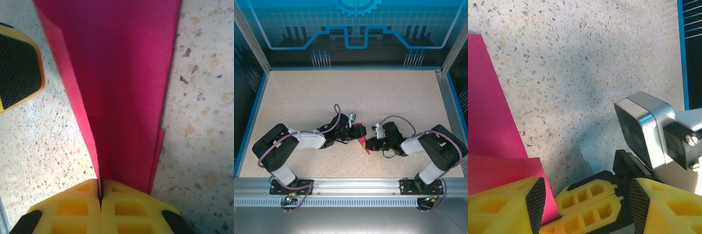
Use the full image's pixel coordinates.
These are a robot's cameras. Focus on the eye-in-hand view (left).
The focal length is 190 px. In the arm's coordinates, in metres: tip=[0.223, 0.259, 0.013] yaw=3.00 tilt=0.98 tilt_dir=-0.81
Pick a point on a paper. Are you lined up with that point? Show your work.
Paper: pixel (127, 87)
Going straight down, the gripper lands at: (114, 186)
Gap right in the picture ≈ 0.015 m
Gap up in the picture ≈ 0.048 m
Picture right, in the arm's axes = (cos(yaw), sin(yaw)) = (cos(3.00), sin(3.00)) = (-0.990, 0.141)
Picture up, in the arm's axes = (-sin(yaw), cos(yaw)) = (-0.141, -0.990)
Move = gap right · picture right + gap up · picture up = 0.015 · (-0.990, 0.141) + 0.048 · (-0.141, -0.990) = (-0.022, -0.045) m
Goal = tip + move = (0.223, 0.259) + (-0.022, -0.045) = (0.201, 0.214) m
Length of the move = √((-0.022)² + (-0.045)²) = 0.050 m
Lined up (within 0.02 m)? 0.050 ≥ 0.02, so no
